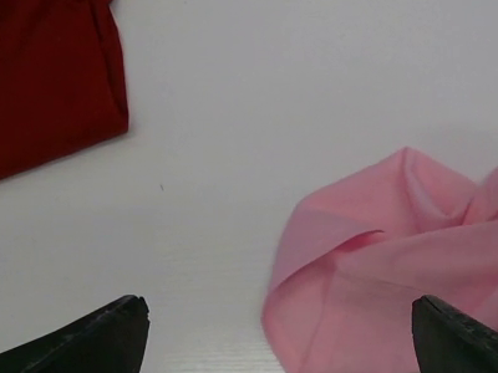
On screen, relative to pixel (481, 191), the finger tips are lower.
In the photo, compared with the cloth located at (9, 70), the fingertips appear lower.
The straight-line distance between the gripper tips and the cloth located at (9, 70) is 0.41 m.
